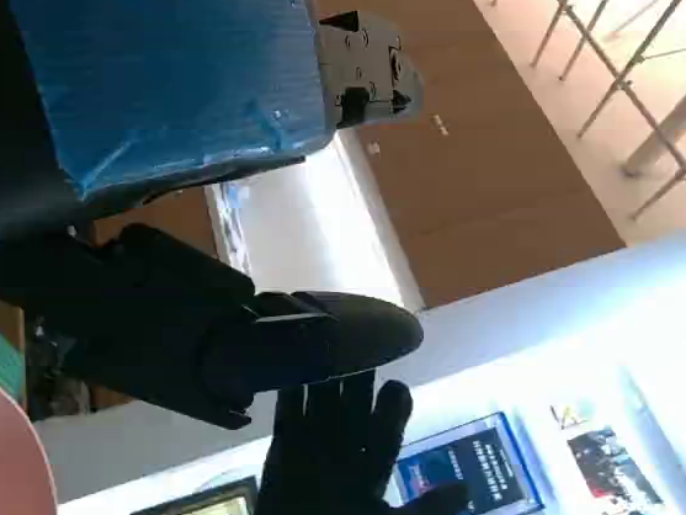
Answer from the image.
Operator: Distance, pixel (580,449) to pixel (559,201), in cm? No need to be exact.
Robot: ~113 cm
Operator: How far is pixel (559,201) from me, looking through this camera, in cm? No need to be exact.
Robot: It's roughly 191 cm from the lens.
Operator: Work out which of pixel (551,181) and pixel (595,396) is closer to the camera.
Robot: Pretty sure it's pixel (595,396).
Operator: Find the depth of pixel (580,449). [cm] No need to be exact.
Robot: Estimated at 105 cm.
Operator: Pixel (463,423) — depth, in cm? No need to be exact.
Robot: That's 106 cm.
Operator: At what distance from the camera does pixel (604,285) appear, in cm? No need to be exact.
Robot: The depth is 102 cm.
